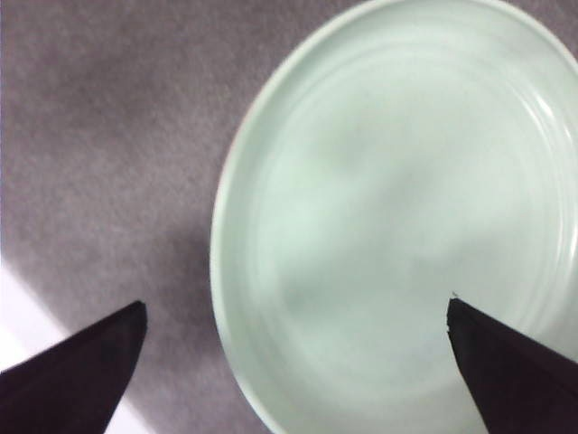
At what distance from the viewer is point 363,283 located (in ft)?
0.652

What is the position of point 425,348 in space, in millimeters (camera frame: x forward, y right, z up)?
(211, 67, -68)

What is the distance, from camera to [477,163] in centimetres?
21.1

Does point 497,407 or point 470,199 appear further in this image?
point 470,199

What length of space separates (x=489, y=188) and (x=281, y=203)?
0.113 metres

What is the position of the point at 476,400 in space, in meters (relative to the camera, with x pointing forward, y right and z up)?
(0.106, 0.047, -0.048)

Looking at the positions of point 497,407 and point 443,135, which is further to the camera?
point 443,135

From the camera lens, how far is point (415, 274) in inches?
8.15

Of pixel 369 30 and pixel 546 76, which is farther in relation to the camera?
pixel 546 76

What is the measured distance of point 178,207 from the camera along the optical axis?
17.9 centimetres

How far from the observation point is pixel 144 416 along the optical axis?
183mm

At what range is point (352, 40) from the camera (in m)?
0.167

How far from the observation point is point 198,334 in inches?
7.31

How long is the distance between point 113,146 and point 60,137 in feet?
0.065

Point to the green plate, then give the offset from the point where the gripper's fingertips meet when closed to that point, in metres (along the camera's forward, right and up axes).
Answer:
(396,207), offset (0.078, 0.049, 0.034)

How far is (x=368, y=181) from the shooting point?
196 millimetres

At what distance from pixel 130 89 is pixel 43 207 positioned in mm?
59

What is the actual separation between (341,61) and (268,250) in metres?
0.087
